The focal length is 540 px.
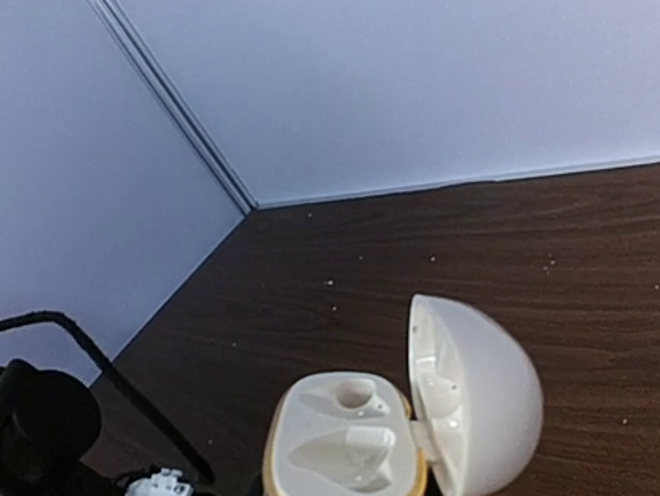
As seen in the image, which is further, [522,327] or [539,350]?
[522,327]

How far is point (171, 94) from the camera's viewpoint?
940 millimetres

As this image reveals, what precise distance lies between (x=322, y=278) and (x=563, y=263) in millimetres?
310

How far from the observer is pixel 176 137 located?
972 mm

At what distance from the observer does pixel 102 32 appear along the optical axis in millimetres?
864

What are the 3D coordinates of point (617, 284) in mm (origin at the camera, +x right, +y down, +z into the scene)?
(237, 33, 404)

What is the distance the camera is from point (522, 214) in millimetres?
554

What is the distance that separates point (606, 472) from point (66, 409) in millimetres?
330

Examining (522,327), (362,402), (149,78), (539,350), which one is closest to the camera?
(362,402)

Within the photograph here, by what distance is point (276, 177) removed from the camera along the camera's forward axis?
94.2 centimetres

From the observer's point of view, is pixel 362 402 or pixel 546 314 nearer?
pixel 362 402

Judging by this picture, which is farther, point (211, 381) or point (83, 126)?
point (83, 126)

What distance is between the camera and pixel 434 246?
600 millimetres

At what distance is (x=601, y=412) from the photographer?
12.92 inches

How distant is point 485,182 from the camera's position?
2.106 feet

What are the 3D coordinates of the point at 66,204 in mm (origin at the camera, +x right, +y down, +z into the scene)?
(-442, -67, 831)

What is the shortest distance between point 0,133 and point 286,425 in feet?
2.87

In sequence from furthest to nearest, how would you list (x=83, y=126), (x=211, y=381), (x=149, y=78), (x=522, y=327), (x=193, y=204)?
1. (x=193, y=204)
2. (x=149, y=78)
3. (x=83, y=126)
4. (x=211, y=381)
5. (x=522, y=327)

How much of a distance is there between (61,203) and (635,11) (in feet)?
2.80

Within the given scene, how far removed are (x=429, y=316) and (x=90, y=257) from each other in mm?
872

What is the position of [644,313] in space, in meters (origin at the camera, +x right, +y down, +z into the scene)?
(0.241, 0.053, 0.366)

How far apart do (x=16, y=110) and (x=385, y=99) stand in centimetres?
59.4

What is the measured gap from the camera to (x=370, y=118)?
717 mm
